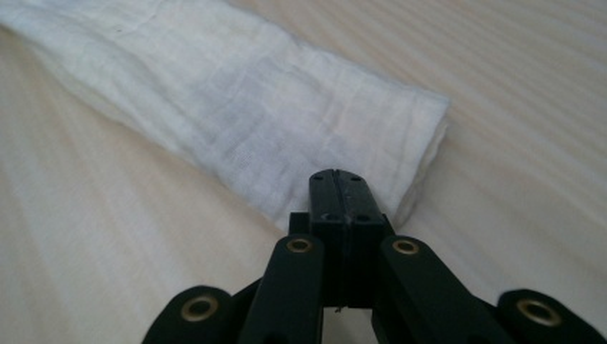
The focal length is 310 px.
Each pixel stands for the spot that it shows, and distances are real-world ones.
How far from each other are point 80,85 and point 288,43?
0.097 meters

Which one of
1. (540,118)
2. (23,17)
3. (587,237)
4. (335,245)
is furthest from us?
(23,17)

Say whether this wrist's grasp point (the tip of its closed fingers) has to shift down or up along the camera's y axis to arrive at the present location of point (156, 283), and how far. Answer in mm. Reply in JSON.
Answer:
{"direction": "down", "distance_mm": 31}

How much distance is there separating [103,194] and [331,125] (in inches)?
3.78

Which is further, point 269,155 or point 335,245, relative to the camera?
point 269,155

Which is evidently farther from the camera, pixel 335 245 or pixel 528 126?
pixel 528 126

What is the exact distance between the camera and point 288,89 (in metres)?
0.131

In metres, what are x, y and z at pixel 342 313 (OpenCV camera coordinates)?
(0.012, 0.042, 0.092)

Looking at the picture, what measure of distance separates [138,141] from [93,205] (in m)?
0.031

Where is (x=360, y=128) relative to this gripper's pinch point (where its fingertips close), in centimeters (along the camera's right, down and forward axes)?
(1.2, -2.5, 0.3)

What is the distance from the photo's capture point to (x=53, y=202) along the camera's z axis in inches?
4.93

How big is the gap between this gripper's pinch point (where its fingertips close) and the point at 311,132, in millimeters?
24

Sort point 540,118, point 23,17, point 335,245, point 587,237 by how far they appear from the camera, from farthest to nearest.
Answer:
point 23,17 → point 540,118 → point 587,237 → point 335,245

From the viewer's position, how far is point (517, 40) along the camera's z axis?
148 millimetres

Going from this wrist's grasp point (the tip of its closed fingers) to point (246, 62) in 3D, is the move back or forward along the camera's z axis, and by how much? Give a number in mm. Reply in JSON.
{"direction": "forward", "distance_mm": 31}

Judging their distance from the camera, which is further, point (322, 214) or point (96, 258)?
point (96, 258)

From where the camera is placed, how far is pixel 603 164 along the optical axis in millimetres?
120

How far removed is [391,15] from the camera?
16.0cm

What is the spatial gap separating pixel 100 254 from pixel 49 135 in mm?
66

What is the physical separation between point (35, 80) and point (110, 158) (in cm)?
6.6

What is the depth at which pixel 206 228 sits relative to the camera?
118 millimetres

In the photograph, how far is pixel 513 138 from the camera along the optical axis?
0.417 feet

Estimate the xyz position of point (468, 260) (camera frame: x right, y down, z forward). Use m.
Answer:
(0.058, 0.030, 0.108)

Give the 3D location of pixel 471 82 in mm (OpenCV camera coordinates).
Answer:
(77, -41, 140)

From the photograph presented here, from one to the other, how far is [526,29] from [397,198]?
0.125m

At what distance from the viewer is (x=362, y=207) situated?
8.0 centimetres

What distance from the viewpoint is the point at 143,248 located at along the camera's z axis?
0.116 metres
